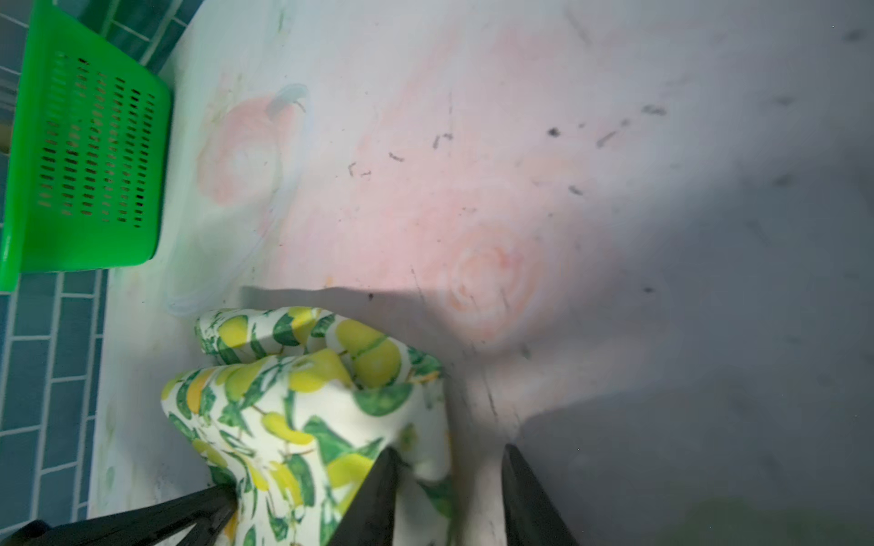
Aligning the fingers with the perforated green plastic basket at column 92, row 110, as seen in the wrist camera, takes a vertical move of 9 cm up.
The forward distance from the fingertips along the approach axis to the perforated green plastic basket at column 92, row 110 is 26 cm.
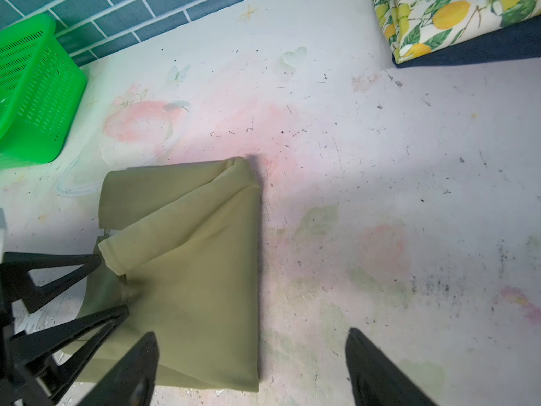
The forward distance from the fingertips along the approach axis to the cloth at column 179, row 257 is 14 cm.
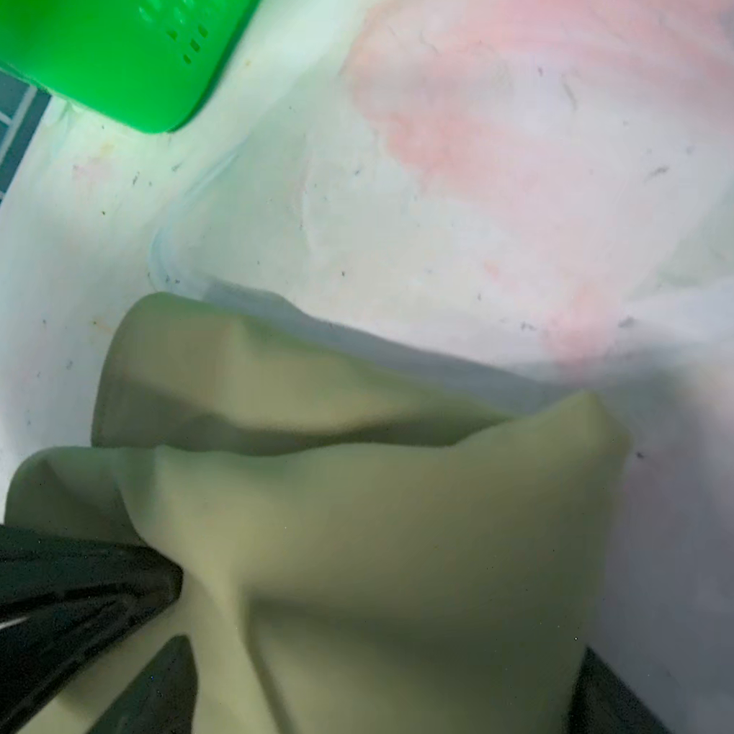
The forward distance from the fingertips along the approach axis to the cloth at column 325, row 462 is 3 cm.
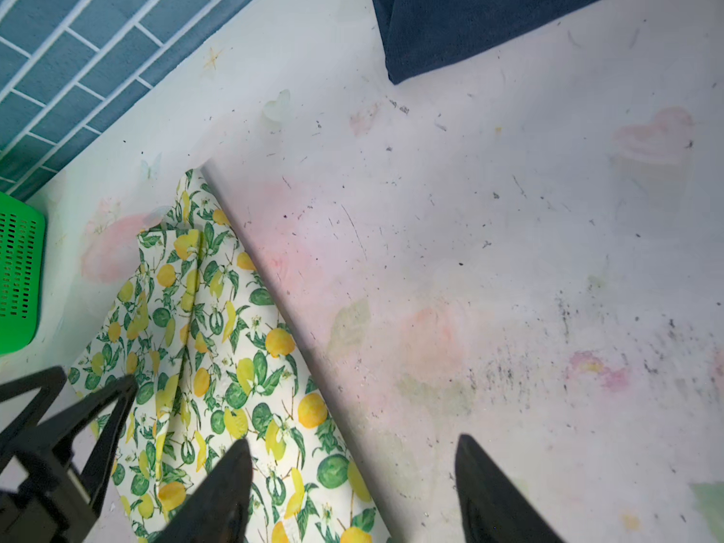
The forward distance from the fingertips along the approach axis to the cloth at column 194, row 331 is 19 cm.
